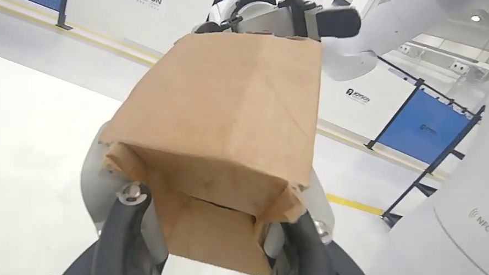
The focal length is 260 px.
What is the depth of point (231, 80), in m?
0.099
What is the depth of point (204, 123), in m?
0.085
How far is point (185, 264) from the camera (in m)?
0.350
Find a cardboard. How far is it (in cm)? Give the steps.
Pixel: (218, 127)
Edges: (101, 134), (312, 161)
Size in pixels = sqrt((312 - 101)**2 + (161 - 134)**2) = 213 px
Real size ~ 6.9 cm
Distance = focal length * real size / size in pixels = 260 * 6.9 / 213 = 8.4 cm
